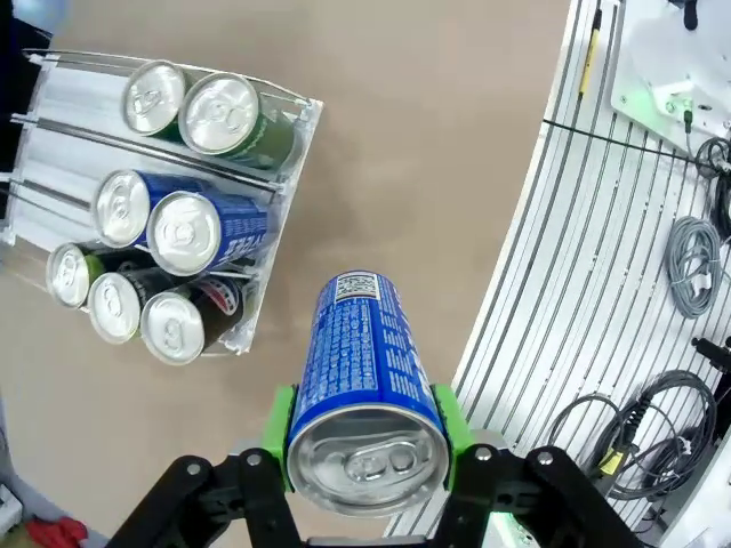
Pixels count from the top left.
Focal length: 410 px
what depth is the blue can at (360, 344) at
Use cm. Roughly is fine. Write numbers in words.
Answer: Fourteen centimetres.
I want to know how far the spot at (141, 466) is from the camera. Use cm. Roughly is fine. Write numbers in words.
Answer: Forty-three centimetres.
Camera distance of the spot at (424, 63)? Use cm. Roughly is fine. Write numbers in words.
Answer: Thirty-five centimetres.
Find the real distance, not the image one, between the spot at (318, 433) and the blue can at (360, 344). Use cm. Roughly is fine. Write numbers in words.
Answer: Four centimetres.
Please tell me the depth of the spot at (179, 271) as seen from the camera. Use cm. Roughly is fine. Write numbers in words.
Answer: Twenty-four centimetres.
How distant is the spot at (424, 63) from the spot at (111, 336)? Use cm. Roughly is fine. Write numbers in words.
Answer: Thirty-six centimetres.
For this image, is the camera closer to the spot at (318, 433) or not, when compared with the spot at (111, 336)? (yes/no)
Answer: Yes.
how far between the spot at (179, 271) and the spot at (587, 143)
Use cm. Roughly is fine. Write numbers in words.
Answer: Fifty-one centimetres.
